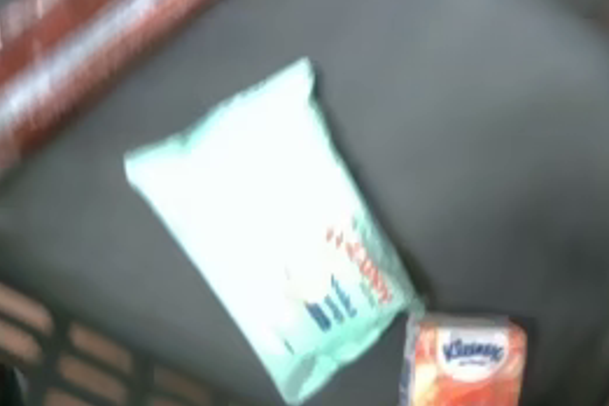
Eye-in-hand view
Along its longest axis, the pale green wipes pack located at (246, 185) measures 12.4 cm.
A gripper closing on the pale green wipes pack located at (246, 185) needs an opening of about 7.3 cm.
The real-world distance between the pale green wipes pack located at (246, 185) and the orange packet located at (463, 351) is approximately 12.6 cm.
